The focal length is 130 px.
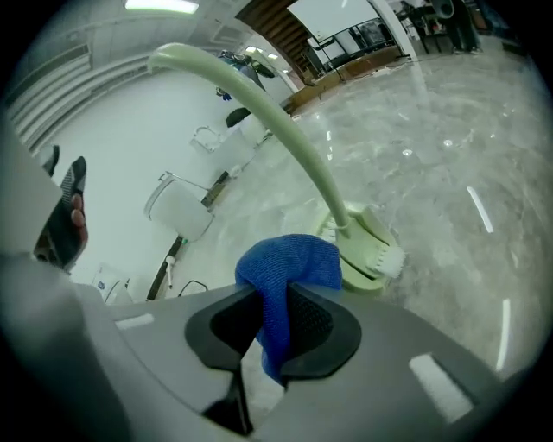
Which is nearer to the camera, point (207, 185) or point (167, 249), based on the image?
point (167, 249)

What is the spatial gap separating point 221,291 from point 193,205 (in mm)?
1009

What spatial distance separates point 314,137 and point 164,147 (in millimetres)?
1956

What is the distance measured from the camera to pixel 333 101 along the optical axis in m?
0.94

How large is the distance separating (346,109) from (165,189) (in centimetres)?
129.3

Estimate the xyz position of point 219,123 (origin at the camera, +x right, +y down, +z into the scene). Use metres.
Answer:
(-1.101, -1.758, 2.040)

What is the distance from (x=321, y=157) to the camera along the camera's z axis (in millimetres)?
482

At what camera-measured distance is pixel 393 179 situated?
0.23 m

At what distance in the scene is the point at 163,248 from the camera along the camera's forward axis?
120.8cm

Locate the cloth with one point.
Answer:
[289, 264]

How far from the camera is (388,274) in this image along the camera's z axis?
119 millimetres

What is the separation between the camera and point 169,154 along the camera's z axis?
1397mm

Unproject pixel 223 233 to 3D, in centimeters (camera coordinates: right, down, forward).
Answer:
(-29.3, 9.5, 67.6)

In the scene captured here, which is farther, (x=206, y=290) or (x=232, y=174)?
(x=232, y=174)

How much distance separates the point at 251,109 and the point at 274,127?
19mm

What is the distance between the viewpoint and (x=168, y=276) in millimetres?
1052

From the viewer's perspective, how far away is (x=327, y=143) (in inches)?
20.67

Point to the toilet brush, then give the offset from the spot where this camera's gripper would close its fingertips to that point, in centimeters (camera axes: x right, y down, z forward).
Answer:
[363,250], offset (11.3, -1.0, 3.6)

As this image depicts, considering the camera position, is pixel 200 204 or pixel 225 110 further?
pixel 225 110
